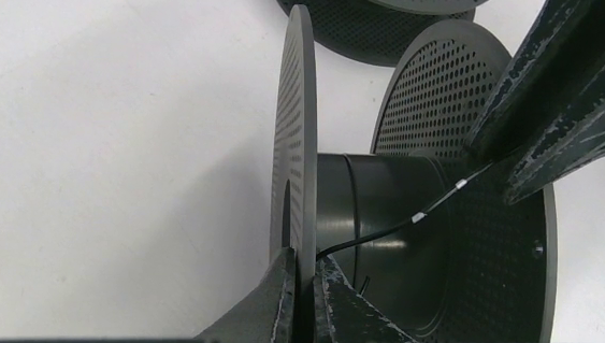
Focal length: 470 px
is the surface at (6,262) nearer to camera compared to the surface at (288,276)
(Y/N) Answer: N
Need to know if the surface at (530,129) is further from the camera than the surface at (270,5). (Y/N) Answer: N
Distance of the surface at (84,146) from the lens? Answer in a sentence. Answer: The camera sees the surface at (84,146) at a depth of 12.4 inches.
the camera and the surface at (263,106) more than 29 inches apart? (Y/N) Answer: N
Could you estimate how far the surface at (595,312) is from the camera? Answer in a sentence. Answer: From the lens, the surface at (595,312) is about 13.3 inches away.
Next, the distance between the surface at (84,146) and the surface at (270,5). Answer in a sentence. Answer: In the real scene, the surface at (84,146) and the surface at (270,5) are separated by 7.4 inches, point to point.
